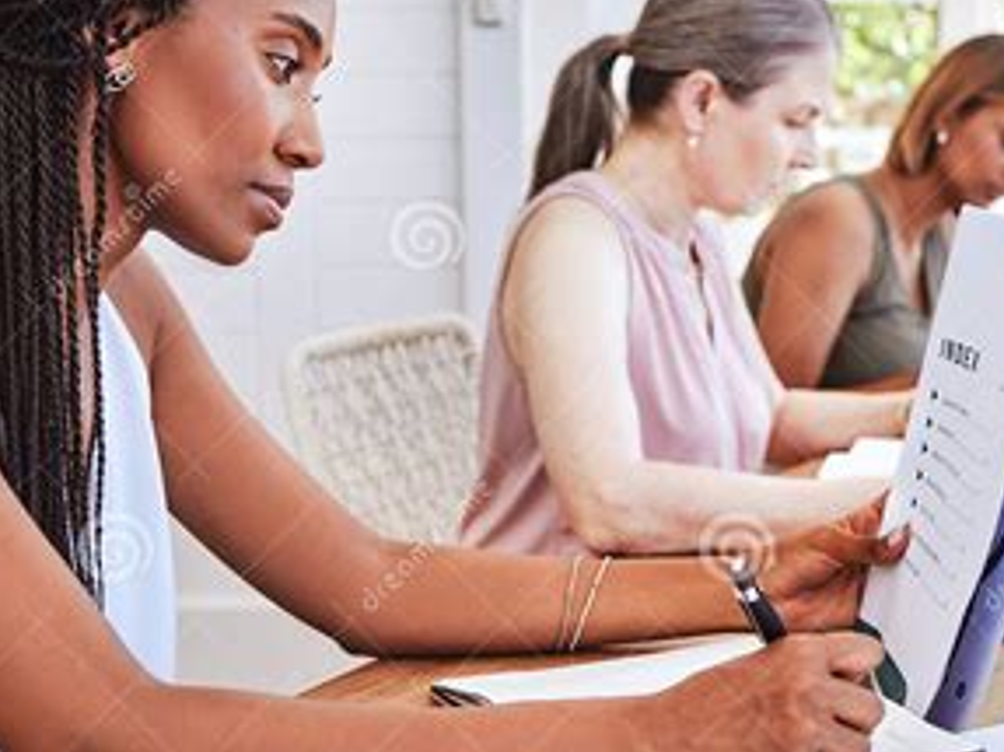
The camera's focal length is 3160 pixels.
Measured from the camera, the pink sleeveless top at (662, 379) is 297.1 cm away.
